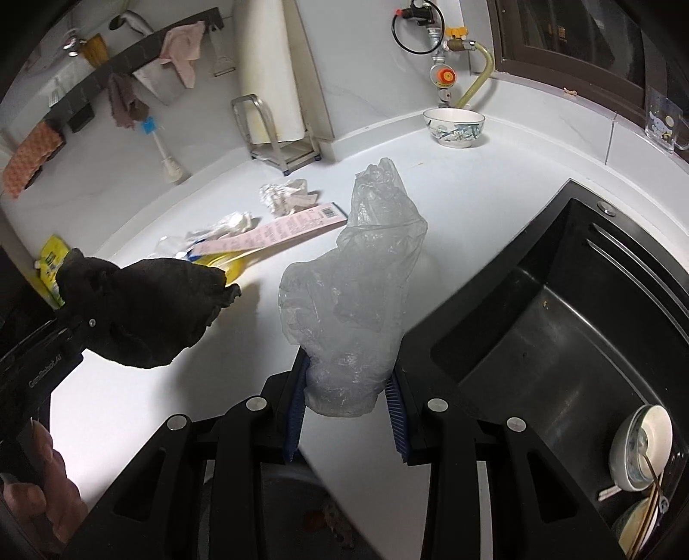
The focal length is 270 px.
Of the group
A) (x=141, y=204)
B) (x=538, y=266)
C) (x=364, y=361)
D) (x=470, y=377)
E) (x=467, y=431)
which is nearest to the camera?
(x=467, y=431)

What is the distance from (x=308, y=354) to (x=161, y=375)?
228 mm

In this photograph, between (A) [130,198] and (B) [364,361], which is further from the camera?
(A) [130,198]

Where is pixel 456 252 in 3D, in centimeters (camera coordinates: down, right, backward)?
(-4.2, 11.0, -24.7)

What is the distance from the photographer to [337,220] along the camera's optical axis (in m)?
0.30

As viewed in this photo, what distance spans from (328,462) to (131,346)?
166 millimetres

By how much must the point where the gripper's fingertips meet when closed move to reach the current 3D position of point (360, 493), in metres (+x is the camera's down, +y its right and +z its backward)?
(0.094, 0.008, -0.008)

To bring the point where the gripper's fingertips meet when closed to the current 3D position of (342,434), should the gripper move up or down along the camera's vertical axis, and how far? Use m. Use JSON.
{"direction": "down", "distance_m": 0.061}

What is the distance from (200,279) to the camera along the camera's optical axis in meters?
0.19

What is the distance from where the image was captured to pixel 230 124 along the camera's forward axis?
49.0cm

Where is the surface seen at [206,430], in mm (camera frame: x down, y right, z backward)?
(43, -44, -67)

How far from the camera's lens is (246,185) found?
465 millimetres

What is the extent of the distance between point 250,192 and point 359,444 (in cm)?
44.1

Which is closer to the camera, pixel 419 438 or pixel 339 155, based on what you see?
pixel 419 438

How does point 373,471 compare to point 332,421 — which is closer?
point 373,471

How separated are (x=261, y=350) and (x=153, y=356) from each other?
9.8 centimetres

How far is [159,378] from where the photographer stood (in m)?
0.22

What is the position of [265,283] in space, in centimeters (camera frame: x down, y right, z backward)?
(-1.2, -8.7, -27.5)

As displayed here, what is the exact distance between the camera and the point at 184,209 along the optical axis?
48.6 cm

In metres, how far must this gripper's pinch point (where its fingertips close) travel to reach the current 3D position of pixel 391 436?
0.07

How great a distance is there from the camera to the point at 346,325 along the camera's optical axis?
0.338 ft

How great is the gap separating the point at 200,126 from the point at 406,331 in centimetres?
61.4

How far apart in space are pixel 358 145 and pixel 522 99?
0.35 metres

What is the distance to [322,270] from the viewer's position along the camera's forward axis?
109 millimetres

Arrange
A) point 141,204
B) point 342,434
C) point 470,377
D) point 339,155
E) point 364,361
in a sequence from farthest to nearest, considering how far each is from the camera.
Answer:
point 141,204, point 339,155, point 470,377, point 342,434, point 364,361

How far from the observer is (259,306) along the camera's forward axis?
0.838 ft

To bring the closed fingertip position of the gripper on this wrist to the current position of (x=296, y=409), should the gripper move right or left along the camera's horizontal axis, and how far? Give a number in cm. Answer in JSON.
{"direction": "left", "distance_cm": 1.8}
